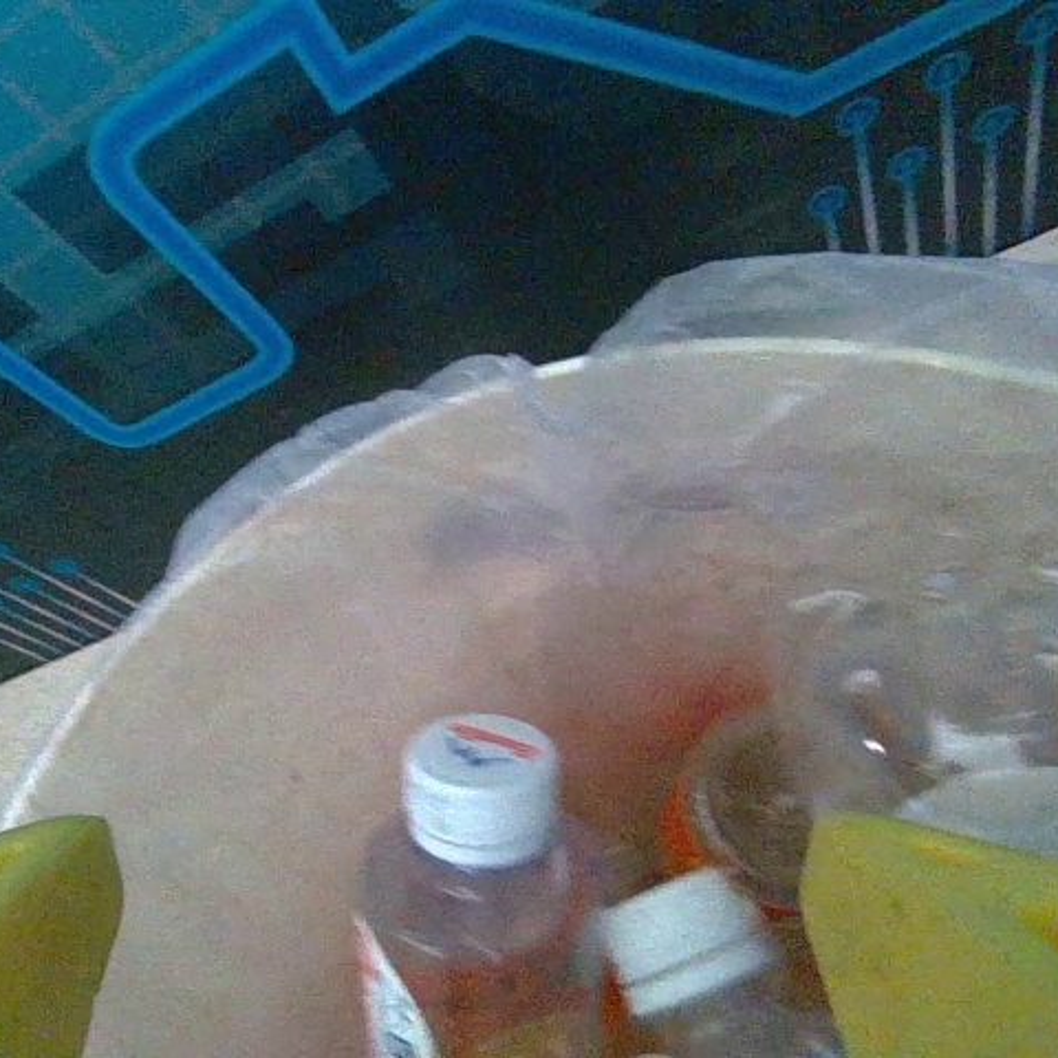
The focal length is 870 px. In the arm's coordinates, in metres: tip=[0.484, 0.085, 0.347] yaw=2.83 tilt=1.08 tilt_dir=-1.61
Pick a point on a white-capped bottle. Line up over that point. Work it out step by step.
White-capped bottle: pixel (477, 799)
Going straight down, the gripper lands at: (701, 953)
Gap right in the image ≈ -0.032 m
Gap up in the image ≈ 0.027 m
Image right, in the arm's axes = (cos(yaw), sin(yaw)) = (cos(2.83), sin(2.83)) = (-0.952, 0.307)
Image up, in the arm's axes = (-sin(yaw), cos(yaw)) = (-0.307, -0.952)
Move = gap right * image right + gap up * image up = -0.032 * (-0.952, 0.307) + 0.027 * (-0.307, -0.952) = (0.022, -0.036) m
Target = tip + move = (0.484, 0.085) + (0.022, -0.036) = (0.506, 0.049) m
Length of the move = sqrt(0.022^2 + (-0.036)^2) = 0.042 m
Lined up before moving (within 0.02 m)? 0.042 >= 0.02, so no
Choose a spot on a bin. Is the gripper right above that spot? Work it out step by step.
Bin: pixel (402, 574)
Going straight down, the gripper lands at: (701, 953)
Gap right in the image ≈ -0.047 m
Gap up in the image ≈ 0.080 m
Image right, in the arm's axes = (cos(yaw), sin(yaw)) = (cos(2.83), sin(2.83)) = (-0.952, 0.307)
Image up, in the arm's axes = (-sin(yaw), cos(yaw)) = (-0.307, -0.952)
Move = gap right * image right + gap up * image up = -0.047 * (-0.952, 0.307) + 0.080 * (-0.307, -0.952) = (0.020, -0.091) m
Target = tip + move = (0.484, 0.085) + (0.020, -0.091) = (0.504, -0.006) m
Length of the move = sqrt(0.020^2 + (-0.091)^2) = 0.093 m
Lined up (within 0.02 m)? 0.093 >= 0.02, so no
